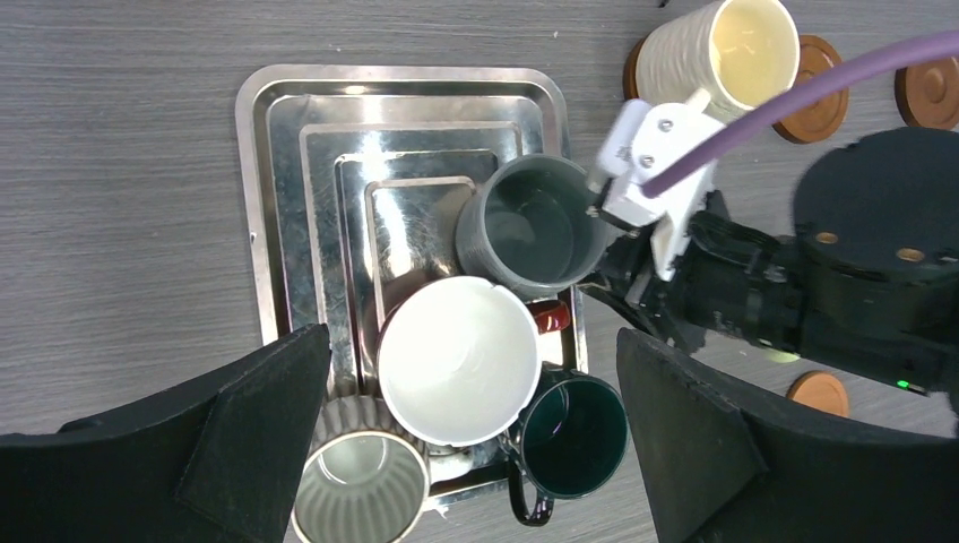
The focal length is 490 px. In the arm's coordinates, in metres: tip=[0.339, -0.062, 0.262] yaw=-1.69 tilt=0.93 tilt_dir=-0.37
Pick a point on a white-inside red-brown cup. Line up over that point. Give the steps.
White-inside red-brown cup: at (459, 361)
Going straight down, the gripper lands at: (391, 306)
Error right in the image ≈ 0.050 m
Error up in the image ≈ -0.040 m
Image right, in the arm's axes = (cos(yaw), sin(yaw)) = (cos(-1.69), sin(-1.69)) = (-0.119, -0.993)
Image up, in the arm's axes = (-sin(yaw), cos(yaw)) = (0.993, -0.119)
Move = error right × image right + error up × image up = 0.050 × (-0.119, -0.993) + (-0.040) × (0.993, -0.119) = (-0.046, -0.045) m
Target = tip + move = (0.339, -0.062) + (-0.046, -0.045) = (0.293, -0.107) m
Distance to move = √((-0.046)² + (-0.045)²) = 0.064 m
Lined up to begin with (within 0.02 m)? 0.064 ≥ 0.02, so no
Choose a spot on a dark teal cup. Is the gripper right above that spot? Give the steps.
Dark teal cup: at (575, 437)
Going straight down, the gripper lands at: (391, 306)
Error right in the image ≈ 0.159 m
Error up in the image ≈ -0.114 m
Image right, in the arm's axes = (cos(yaw), sin(yaw)) = (cos(-1.69), sin(-1.69)) = (-0.119, -0.993)
Image up, in the arm's axes = (-sin(yaw), cos(yaw)) = (0.993, -0.119)
Move = error right × image right + error up × image up = 0.159 × (-0.119, -0.993) + (-0.114) × (0.993, -0.119) = (-0.132, -0.144) m
Target = tip + move = (0.339, -0.062) + (-0.132, -0.144) = (0.207, -0.206) m
Distance to move = √((-0.132)² + (-0.144)²) = 0.195 m
Lined up (within 0.02 m)? 0.195 ≥ 0.02, so no
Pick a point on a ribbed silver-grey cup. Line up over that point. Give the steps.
Ribbed silver-grey cup: at (361, 492)
Going straight down, the gripper lands at: (391, 306)
Error right in the image ≈ -0.014 m
Error up in the image ≈ -0.141 m
Image right, in the arm's axes = (cos(yaw), sin(yaw)) = (cos(-1.69), sin(-1.69)) = (-0.119, -0.993)
Image up, in the arm's axes = (-sin(yaw), cos(yaw)) = (0.993, -0.119)
Move = error right × image right + error up × image up = -0.014 × (-0.119, -0.993) + (-0.141) × (0.993, -0.119) = (-0.138, 0.031) m
Target = tip + move = (0.339, -0.062) + (-0.138, 0.031) = (0.201, -0.031) m
Distance to move = √((-0.138)² + 0.031²) = 0.141 m
Lined up to begin with (within 0.02 m)? 0.141 ≥ 0.02, so no
